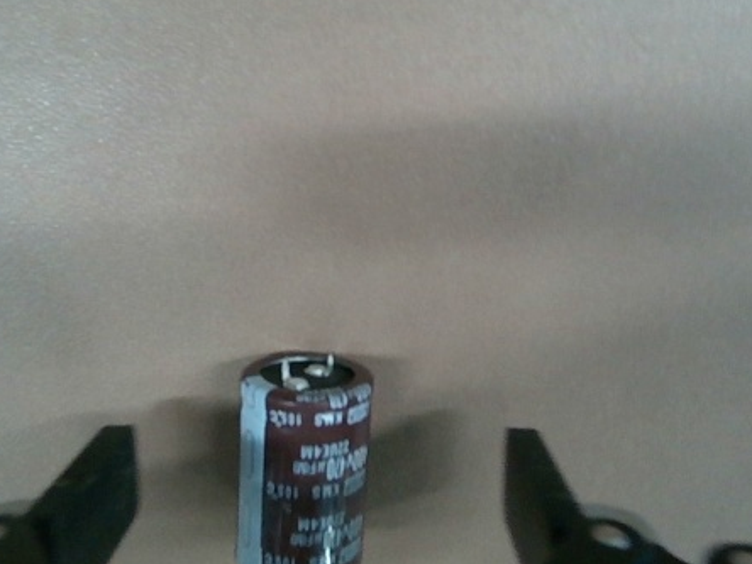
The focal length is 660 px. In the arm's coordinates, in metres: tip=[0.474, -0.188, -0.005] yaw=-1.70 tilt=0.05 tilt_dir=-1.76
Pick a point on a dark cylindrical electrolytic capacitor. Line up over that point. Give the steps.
Dark cylindrical electrolytic capacitor: pixel (305, 422)
Where the gripper would land: (319, 467)
Gap right in the image ≈ -0.003 m
Gap up in the image ≈ 0.023 m
Image right, in the arm's axes = (cos(yaw), sin(yaw)) = (cos(-1.70), sin(-1.70)) = (-0.129, -0.992)
Image up, in the arm's axes = (-sin(yaw), cos(yaw)) = (0.992, -0.129)
Move = gap right · image right + gap up · image up = -0.003 · (-0.129, -0.992) + 0.023 · (0.992, -0.129) = (0.023, 0.000) m
Target = tip + move = (0.474, -0.188) + (0.023, 0.000) = (0.497, -0.188) m
Length of the move = √(0.023² + 0.000²) = 0.023 m
Lined up already (within 0.02 m)? 0.023 ≥ 0.02, so no
